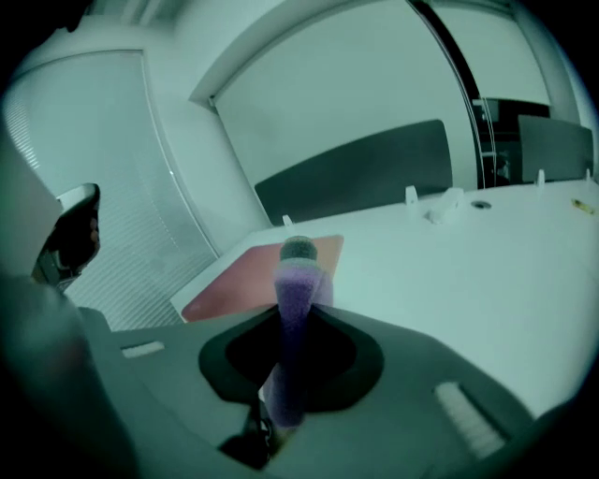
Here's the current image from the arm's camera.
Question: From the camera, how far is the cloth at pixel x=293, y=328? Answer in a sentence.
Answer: From the viewpoint of this photo, the cloth at pixel x=293, y=328 is 8.9 centimetres away.

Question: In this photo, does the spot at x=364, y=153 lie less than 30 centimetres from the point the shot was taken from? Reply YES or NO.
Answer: NO.

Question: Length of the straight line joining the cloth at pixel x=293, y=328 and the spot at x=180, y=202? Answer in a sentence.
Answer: A string stretched from the cloth at pixel x=293, y=328 to the spot at x=180, y=202 would measure 87.6 centimetres.

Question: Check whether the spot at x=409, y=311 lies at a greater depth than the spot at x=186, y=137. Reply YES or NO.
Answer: NO.

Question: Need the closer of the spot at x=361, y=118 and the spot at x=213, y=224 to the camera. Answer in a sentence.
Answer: Of the spot at x=361, y=118 and the spot at x=213, y=224, nearest the camera position is the spot at x=361, y=118.

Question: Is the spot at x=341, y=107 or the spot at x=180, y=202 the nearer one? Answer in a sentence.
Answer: Looking at the spot at x=341, y=107 and the spot at x=180, y=202, the camera sits closer to the spot at x=341, y=107.

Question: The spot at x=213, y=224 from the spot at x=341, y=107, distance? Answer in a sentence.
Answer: The direct distance between the spot at x=213, y=224 and the spot at x=341, y=107 works out to 93.7 centimetres.

